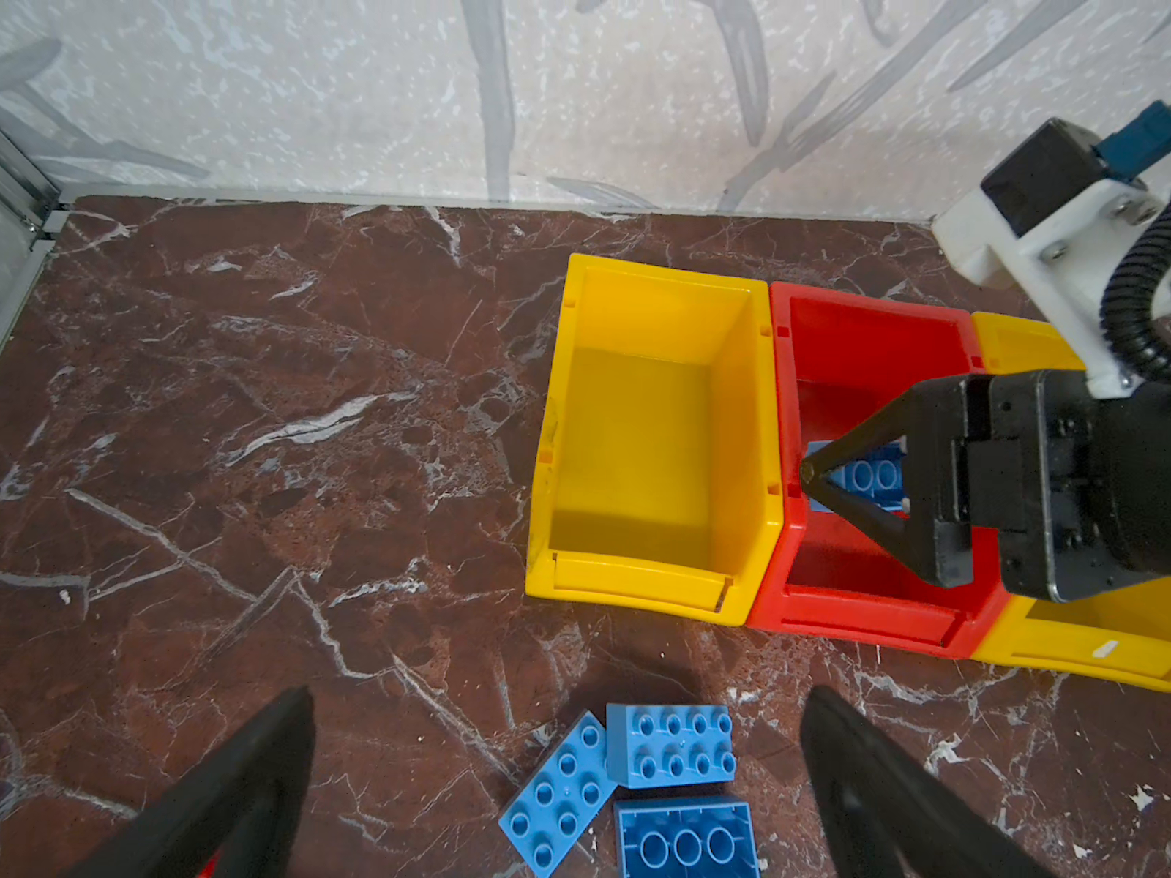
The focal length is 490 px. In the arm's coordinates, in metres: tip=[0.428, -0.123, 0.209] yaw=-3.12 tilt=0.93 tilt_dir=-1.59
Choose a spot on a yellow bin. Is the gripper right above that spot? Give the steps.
Yellow bin: at (659, 501)
Spot straight below the gripper: (534, 707)
Error right in the picture ≈ 0.078 m
Error up in the picture ≈ 0.109 m
Picture right, in the arm's axes = (cos(yaw), sin(yaw)) = (cos(-3.12), sin(-3.12)) = (-1.000, -0.022)
Picture up, in the arm's axes = (-sin(yaw), cos(yaw)) = (0.022, -1.000)
Move = error right × picture right + error up × picture up = 0.078 × (-1.000, -0.022) + 0.109 × (0.022, -1.000) = (-0.076, -0.111) m
Goal = tip + move = (0.428, -0.123) + (-0.076, -0.111) = (0.352, -0.234) m
Length of the move = √((-0.076)² + (-0.111)²) = 0.135 m
Lined up (within 0.02 m)? 0.135 ≥ 0.02, so no
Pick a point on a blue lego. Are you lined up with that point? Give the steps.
Blue lego: at (669, 742)
Spot straight below the gripper: (534, 707)
Error right in the picture ≈ 0.065 m
Error up in the picture ≈ -0.014 m
Picture right, in the arm's axes = (cos(yaw), sin(yaw)) = (cos(-3.12), sin(-3.12)) = (-1.000, -0.022)
Picture up, in the arm's axes = (-sin(yaw), cos(yaw)) = (0.022, -1.000)
Move = error right × picture right + error up × picture up = 0.065 × (-1.000, -0.022) + (-0.014) × (0.022, -1.000) = (-0.065, 0.013) m
Goal = tip + move = (0.428, -0.123) + (-0.065, 0.013) = (0.363, -0.110) m
Length of the move = √((-0.065)² + 0.013²) = 0.066 m
Lined up (within 0.02 m)? 0.066 ≥ 0.02, so no
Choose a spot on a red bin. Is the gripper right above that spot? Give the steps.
Red bin: at (854, 345)
Spot straight below the gripper: (534, 707)
Error right in the picture ≈ 0.204 m
Error up in the picture ≈ 0.194 m
Picture right, in the arm's axes = (cos(yaw), sin(yaw)) = (cos(-3.12), sin(-3.12)) = (-1.000, -0.022)
Picture up, in the arm's axes = (-sin(yaw), cos(yaw)) = (0.022, -1.000)
Move = error right × picture right + error up × picture up = 0.204 × (-1.000, -0.022) + 0.194 × (0.022, -1.000) = (-0.200, -0.198) m
Goal = tip + move = (0.428, -0.123) + (-0.200, -0.198) = (0.228, -0.321) m
Length of the move = √((-0.200)² + (-0.198)²) = 0.281 m
Lined up (within 0.02 m)? 0.281 ≥ 0.02, so no
